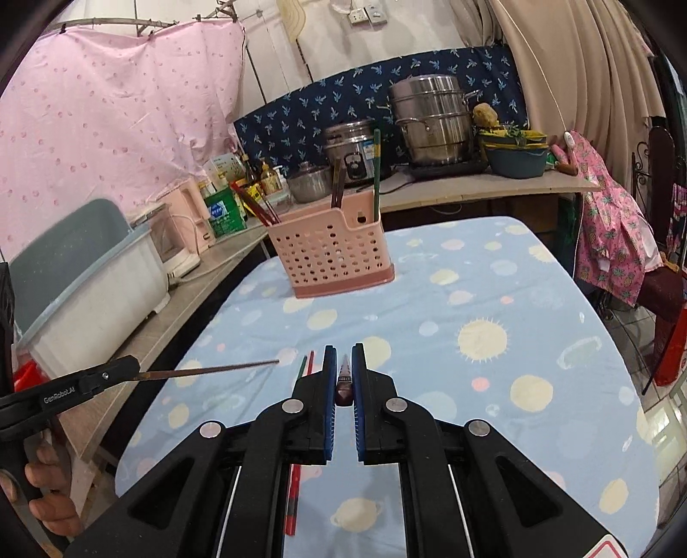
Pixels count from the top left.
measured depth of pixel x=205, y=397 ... 0.330 m.
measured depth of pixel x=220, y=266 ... 0.591 m.
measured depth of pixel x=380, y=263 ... 0.433 m.
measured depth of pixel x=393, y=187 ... 0.838 m.
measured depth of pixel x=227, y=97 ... 0.994 m.
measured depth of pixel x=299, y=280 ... 0.465 m.
